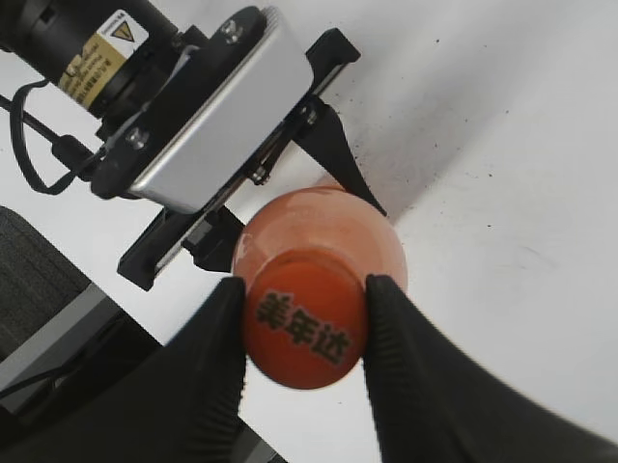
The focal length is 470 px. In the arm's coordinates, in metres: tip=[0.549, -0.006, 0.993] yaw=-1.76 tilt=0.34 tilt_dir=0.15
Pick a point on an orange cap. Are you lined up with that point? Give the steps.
Orange cap: at (305, 309)
Going straight down, the gripper lands at: (306, 314)
Error right in the image ≈ 0.002 m
Error up in the image ≈ 0.007 m
Image right, in the arm's axes = (cos(yaw), sin(yaw)) = (cos(-1.76), sin(-1.76)) = (-0.188, -0.982)
Image up, in the arm's axes = (-sin(yaw), cos(yaw)) = (0.982, -0.188)
Move = error right · image right + error up · image up = 0.002 · (-0.188, -0.982) + 0.007 · (0.982, -0.188) = (0.006, -0.003) m
New position = tip + move = (0.549, -0.006) + (0.006, -0.003) = (0.555, -0.009) m
Length of the move = √(0.006² + (-0.003)²) = 0.007 m
Lined up (within 0.02 m)? 0.007 < 0.02, so yes
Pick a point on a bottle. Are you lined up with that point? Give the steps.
Bottle: at (305, 256)
Going straight down, the gripper lands at: (306, 314)
Error right in the image ≈ 0.001 m
Error up in the image ≈ 0.017 m
Image right, in the arm's axes = (cos(yaw), sin(yaw)) = (cos(-1.76), sin(-1.76)) = (-0.188, -0.982)
Image up, in the arm's axes = (-sin(yaw), cos(yaw)) = (0.982, -0.188)
Move = error right · image right + error up · image up = 0.001 · (-0.188, -0.982) + 0.017 · (0.982, -0.188) = (0.017, -0.004) m
New position = tip + move = (0.549, -0.006) + (0.017, -0.004) = (0.566, -0.010) m
Length of the move = √(0.017² + (-0.004)²) = 0.017 m
Lined up (within 0.02 m)? 0.017 < 0.02, so yes
